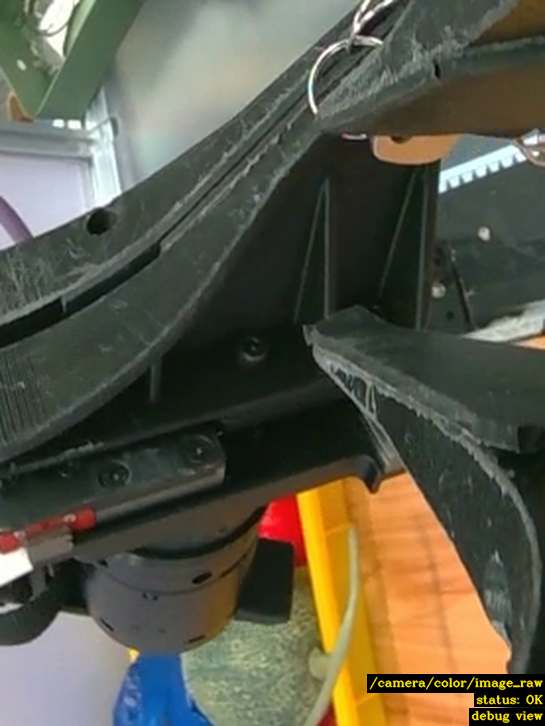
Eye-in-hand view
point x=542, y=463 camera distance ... 7cm.
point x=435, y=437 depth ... 10cm.
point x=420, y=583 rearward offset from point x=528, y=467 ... 61cm.
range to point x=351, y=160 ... 16cm.
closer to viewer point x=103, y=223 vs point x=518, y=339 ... Point x=103, y=223.
